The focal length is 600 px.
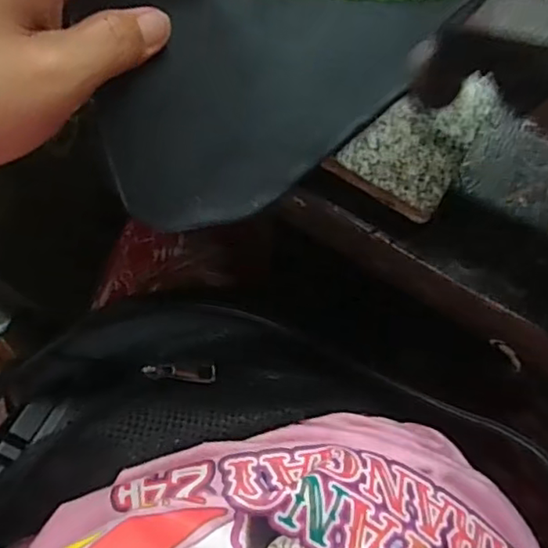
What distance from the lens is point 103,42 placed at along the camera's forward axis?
203 mm

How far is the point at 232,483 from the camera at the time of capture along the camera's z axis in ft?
0.996

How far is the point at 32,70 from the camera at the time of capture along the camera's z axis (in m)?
0.183

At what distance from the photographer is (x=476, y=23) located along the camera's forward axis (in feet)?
0.689

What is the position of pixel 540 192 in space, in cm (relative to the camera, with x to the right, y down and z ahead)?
(13.4, -4.1, 29.4)

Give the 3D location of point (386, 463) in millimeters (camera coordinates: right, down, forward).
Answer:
(59, 99, 313)

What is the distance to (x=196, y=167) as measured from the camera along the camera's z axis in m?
0.247

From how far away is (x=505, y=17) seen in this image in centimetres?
20.6

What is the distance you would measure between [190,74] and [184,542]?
194mm

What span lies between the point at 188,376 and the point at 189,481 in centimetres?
7.0

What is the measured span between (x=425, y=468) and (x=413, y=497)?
23mm

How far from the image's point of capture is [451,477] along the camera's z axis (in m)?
0.328

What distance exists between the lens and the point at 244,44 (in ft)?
0.820

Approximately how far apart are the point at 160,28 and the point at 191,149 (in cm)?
4.7

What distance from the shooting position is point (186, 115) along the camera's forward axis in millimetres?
243

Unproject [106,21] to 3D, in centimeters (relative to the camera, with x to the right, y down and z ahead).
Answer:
(-5.7, -8.7, 20.6)
